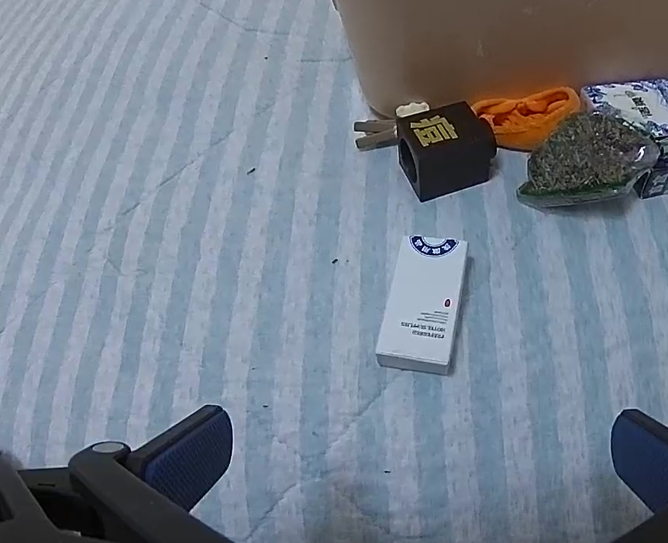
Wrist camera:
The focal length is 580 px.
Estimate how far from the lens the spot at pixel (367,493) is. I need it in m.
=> It's roughly 0.226m from the lens.
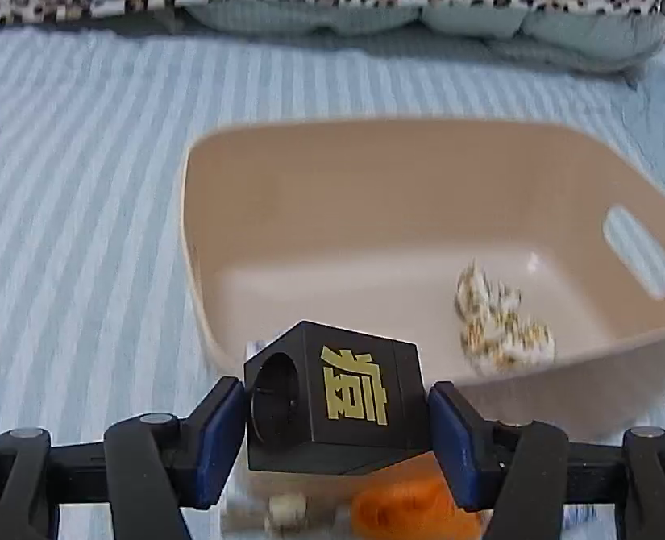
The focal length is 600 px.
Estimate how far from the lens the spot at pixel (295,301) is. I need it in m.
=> It's roughly 0.407m from the lens.
